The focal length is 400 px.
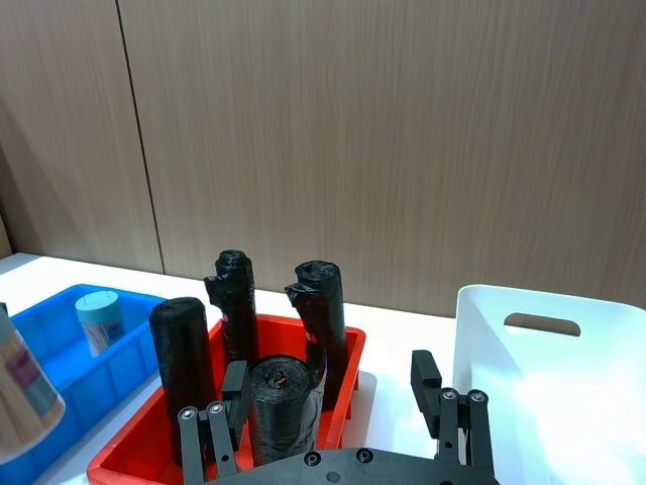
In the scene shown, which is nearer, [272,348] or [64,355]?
[272,348]

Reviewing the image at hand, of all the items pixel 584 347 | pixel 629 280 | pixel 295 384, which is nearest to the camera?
pixel 295 384

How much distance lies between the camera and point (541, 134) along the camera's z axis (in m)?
0.490

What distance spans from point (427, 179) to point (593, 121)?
7.97 inches

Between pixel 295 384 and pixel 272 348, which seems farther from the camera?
pixel 272 348

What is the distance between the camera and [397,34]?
1.636 ft

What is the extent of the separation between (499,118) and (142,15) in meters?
0.531

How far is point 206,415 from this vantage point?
136 millimetres

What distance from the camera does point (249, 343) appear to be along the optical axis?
1.497ft

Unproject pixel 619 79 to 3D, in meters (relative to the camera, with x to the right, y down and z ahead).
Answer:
(0.338, -0.186, 0.446)

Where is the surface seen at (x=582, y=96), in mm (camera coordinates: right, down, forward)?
(308, -172, 463)

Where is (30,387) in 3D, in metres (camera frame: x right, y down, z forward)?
(-0.158, 0.079, 0.214)

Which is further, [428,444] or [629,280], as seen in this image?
[629,280]

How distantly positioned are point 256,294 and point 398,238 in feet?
0.874

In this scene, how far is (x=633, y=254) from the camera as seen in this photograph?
19.93 inches

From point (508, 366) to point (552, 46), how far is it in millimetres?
379

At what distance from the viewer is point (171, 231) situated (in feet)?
2.366

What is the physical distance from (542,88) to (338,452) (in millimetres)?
507

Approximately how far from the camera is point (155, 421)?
1.160 feet

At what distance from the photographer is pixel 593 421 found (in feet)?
1.362

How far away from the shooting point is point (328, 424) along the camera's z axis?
1.367ft

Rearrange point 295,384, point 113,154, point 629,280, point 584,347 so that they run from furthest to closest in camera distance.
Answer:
point 113,154 > point 629,280 > point 584,347 > point 295,384

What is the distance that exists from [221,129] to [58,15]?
0.319 meters
